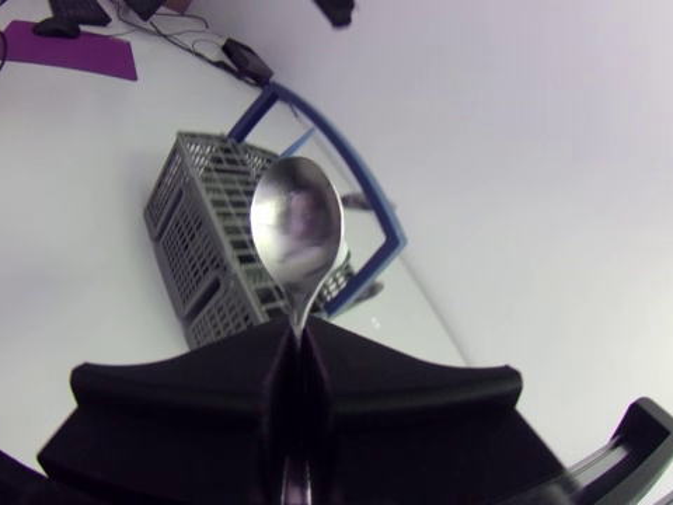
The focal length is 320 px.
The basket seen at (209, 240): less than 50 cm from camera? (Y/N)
Y

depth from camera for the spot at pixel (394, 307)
61.7 cm

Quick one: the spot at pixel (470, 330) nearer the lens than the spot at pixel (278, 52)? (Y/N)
Y

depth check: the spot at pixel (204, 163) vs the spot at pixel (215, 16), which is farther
The spot at pixel (215, 16)

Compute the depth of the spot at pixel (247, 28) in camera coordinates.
113.0 cm

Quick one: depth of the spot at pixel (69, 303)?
20.8 cm

